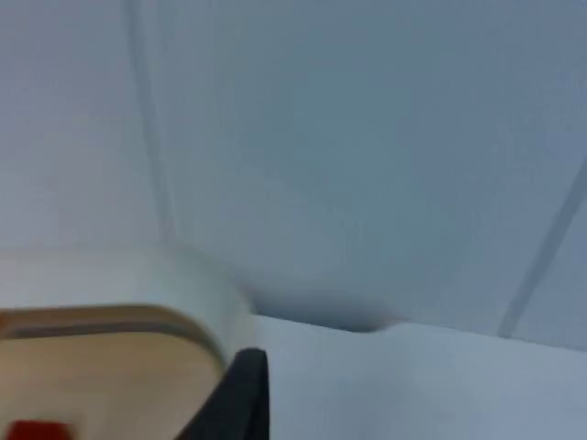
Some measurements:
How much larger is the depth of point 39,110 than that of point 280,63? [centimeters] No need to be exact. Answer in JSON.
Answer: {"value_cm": 9}
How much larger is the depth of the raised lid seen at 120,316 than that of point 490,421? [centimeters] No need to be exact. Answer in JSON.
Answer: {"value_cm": 11}
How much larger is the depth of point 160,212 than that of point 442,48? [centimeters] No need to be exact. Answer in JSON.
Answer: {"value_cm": 20}
